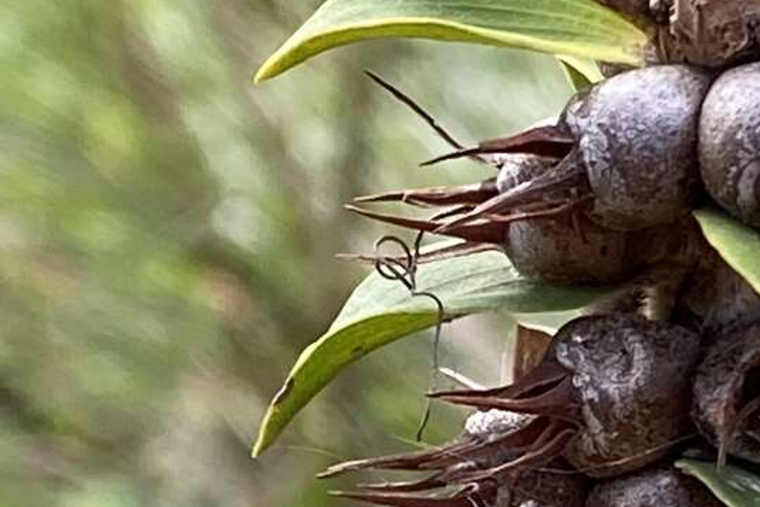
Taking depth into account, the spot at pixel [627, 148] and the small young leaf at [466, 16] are 1 centimetre apart.
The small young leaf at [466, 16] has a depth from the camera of 12 centimetres.
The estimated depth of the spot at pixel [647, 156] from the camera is 11 centimetres.
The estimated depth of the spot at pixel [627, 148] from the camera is 11 centimetres.
